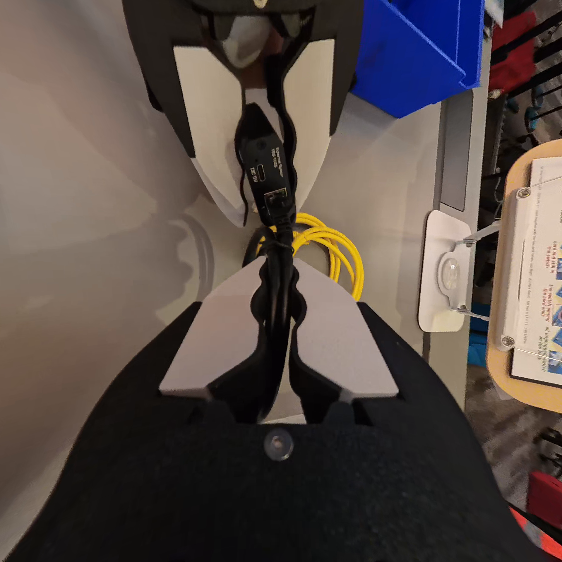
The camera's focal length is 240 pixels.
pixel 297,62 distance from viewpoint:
10.8 centimetres
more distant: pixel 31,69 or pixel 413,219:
pixel 413,219
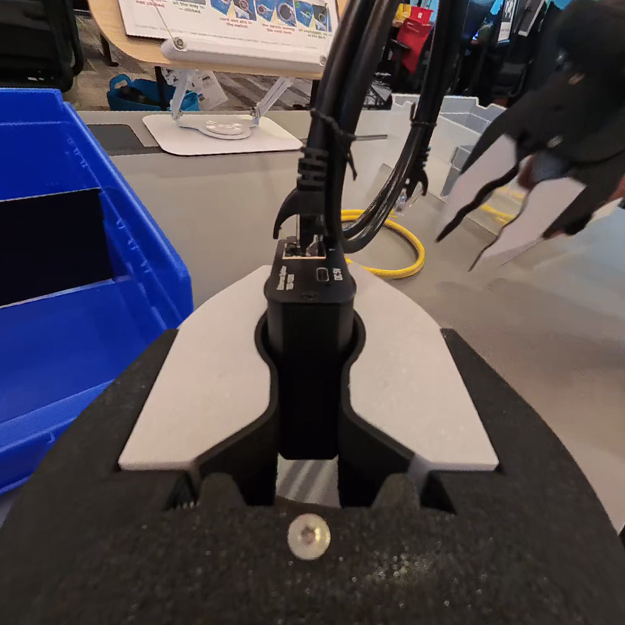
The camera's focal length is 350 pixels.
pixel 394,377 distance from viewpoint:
8.0 centimetres
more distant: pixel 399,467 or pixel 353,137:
pixel 353,137
